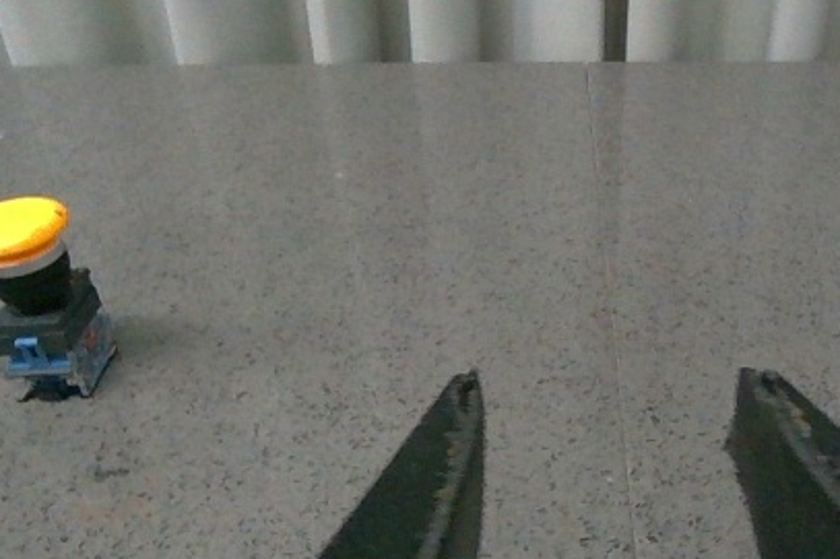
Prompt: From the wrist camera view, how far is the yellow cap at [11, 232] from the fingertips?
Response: 10.8 in

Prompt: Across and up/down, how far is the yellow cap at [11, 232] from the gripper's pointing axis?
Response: 7.6 in to the left and 3.4 in down

